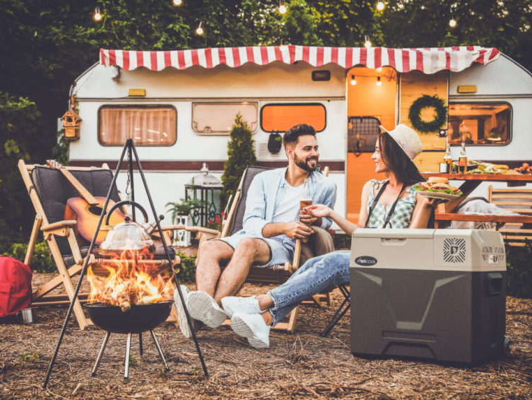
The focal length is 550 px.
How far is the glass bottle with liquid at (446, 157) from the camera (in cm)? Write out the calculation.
Edges: (446, 144), (446, 173)
Real size ≈ 25.4 cm
Size in pixels = 173 - 144 = 29 px
Depth = focal length × real size / size in pixels = 550 × 25.4 / 29 = 481.7 cm
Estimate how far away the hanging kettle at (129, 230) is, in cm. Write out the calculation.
Edges: (127, 200), (127, 257)
Real size ≈ 25.7 cm
Size in pixels = 257 - 200 = 57 px
Depth = focal length × real size / size in pixels = 550 × 25.7 / 57 = 248.0 cm
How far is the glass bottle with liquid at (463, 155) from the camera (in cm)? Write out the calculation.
Edges: (463, 142), (462, 173)
Real size ≈ 26.1 cm
Size in pixels = √((463 - 462)² + (173 - 142)²) = 31 px
Depth = focal length × real size / size in pixels = 550 × 26.1 / 31 = 463.1 cm
